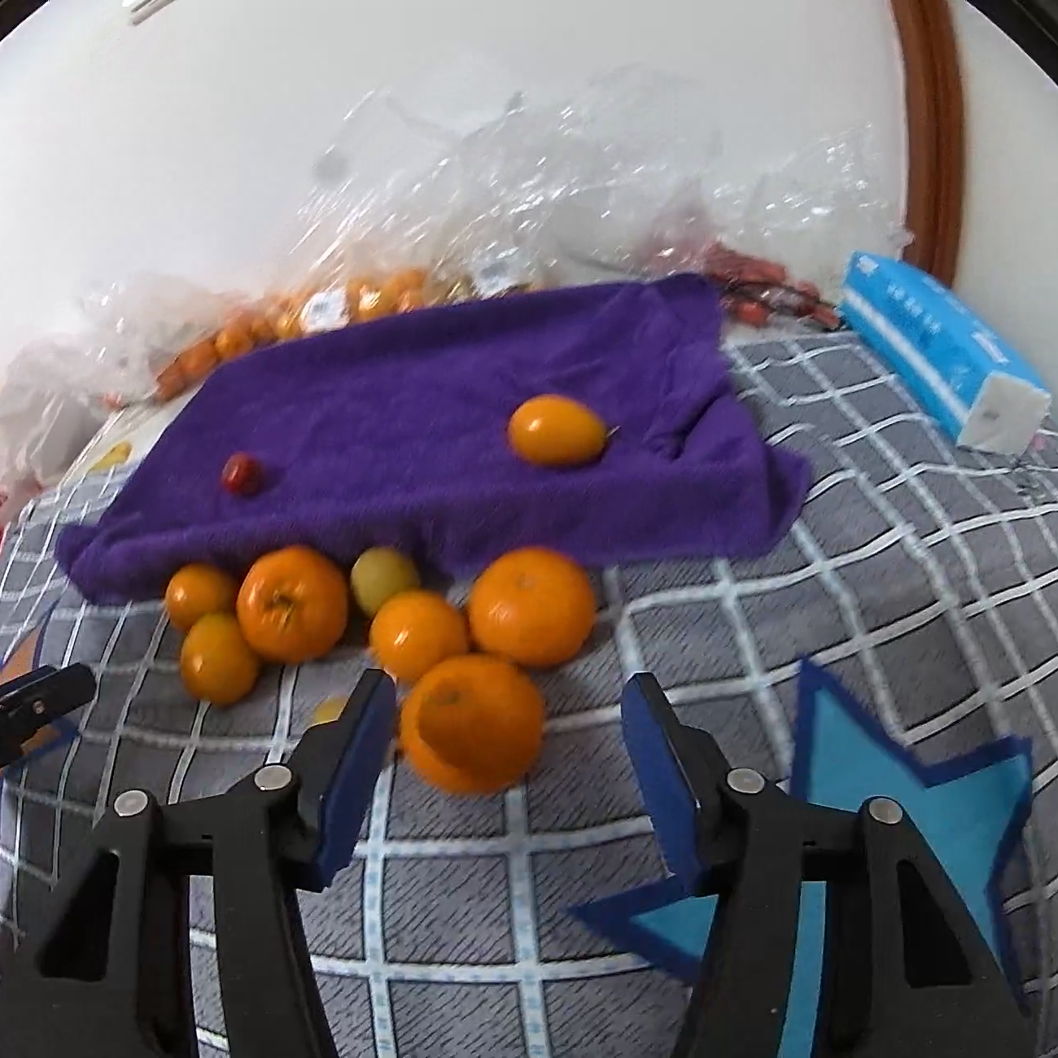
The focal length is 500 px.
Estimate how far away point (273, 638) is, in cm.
16.1
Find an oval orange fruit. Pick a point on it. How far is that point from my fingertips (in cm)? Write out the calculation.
Where the fingertips would meet: at (510, 692), depth ≈ 12.9 cm
Oval orange fruit: at (548, 431), depth ≈ 21.0 cm
Forward = object depth - fingertip depth = 21.0 - 12.9 = 8.1 cm
Right of the fingertips ≈ 1.7 cm
Down from the fingertips ≈ -8.9 cm
Total distance = √(forward² + right² + down²) = √(8.1² + 1.7² + (-8.9)²) = 12.2 cm
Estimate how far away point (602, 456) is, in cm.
21.8
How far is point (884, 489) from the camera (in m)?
0.19
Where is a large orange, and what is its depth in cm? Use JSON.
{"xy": [291, 608], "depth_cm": 16.0}
